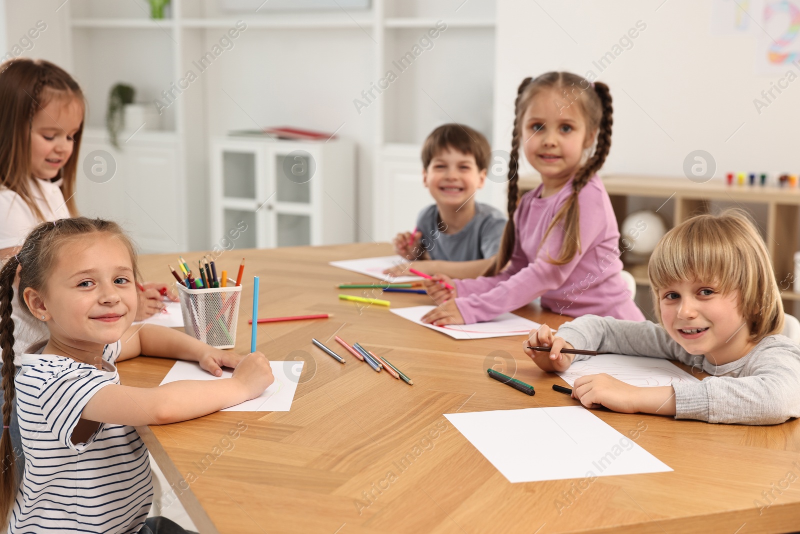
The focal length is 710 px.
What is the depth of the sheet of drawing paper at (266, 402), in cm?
110.6
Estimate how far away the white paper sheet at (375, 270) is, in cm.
195.9
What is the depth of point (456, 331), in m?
1.414
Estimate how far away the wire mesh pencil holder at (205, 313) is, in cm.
126.4
